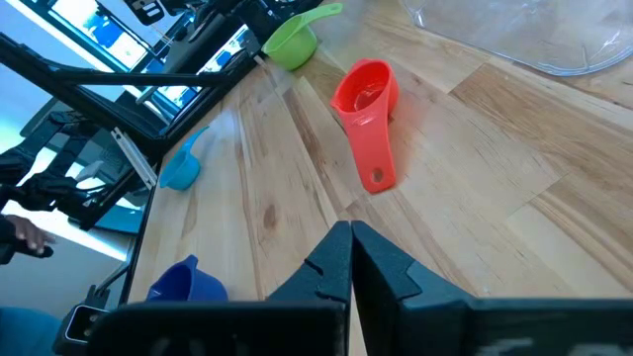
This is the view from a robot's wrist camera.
The separation between the fingertips and the small red plastic scoop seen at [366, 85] measures twenty-four centimetres.
